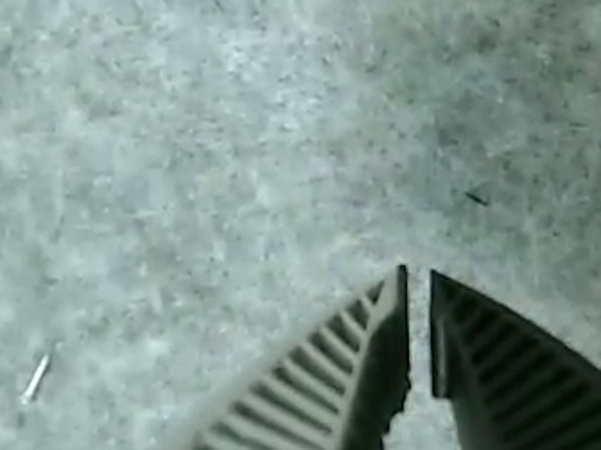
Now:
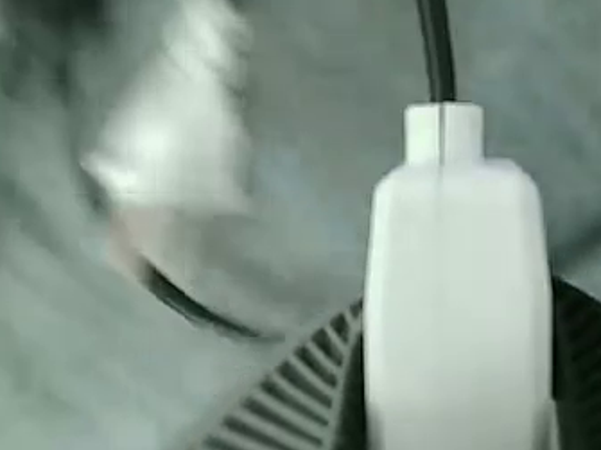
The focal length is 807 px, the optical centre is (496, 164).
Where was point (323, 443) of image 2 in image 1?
on the gripper
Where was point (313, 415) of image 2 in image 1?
on the gripper
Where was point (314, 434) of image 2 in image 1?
on the gripper
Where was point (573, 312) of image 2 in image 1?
on the gripper
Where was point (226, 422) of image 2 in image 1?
on the gripper
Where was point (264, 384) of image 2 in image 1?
on the gripper
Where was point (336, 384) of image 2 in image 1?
on the gripper
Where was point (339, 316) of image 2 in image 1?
on the gripper
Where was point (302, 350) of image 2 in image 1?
on the gripper
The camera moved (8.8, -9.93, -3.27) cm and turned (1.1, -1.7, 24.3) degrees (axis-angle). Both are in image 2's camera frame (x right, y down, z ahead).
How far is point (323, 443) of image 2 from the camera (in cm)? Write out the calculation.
Match in image 1: it moves with the camera, so can't triangulate
Estimated depth ≈ 8.7 cm
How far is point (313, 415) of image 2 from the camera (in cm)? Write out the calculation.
Match in image 1: it moves with the camera, so can't triangulate
Estimated depth ≈ 9.2 cm
